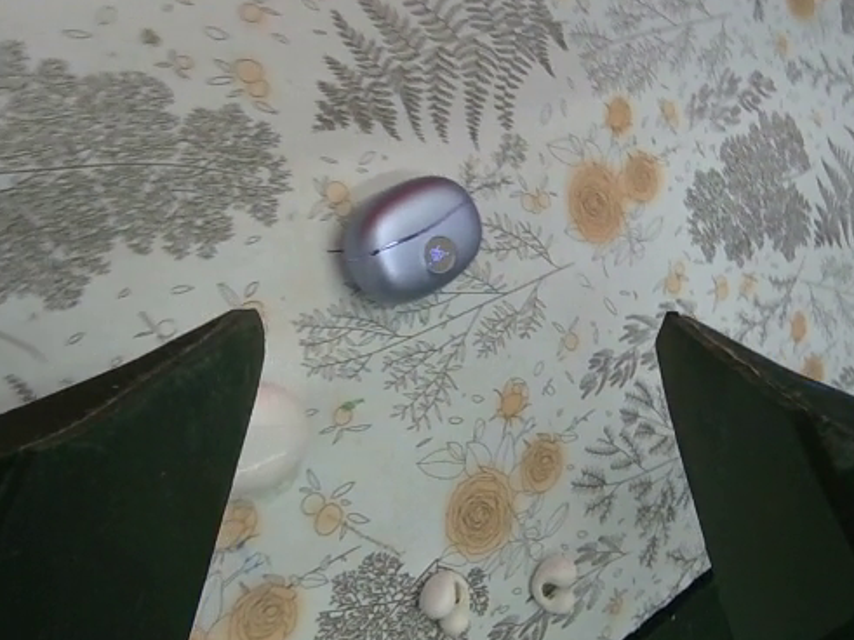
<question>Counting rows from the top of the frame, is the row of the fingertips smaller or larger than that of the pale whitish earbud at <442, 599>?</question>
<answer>Smaller.</answer>
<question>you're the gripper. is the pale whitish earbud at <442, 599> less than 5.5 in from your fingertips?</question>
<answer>No.</answer>
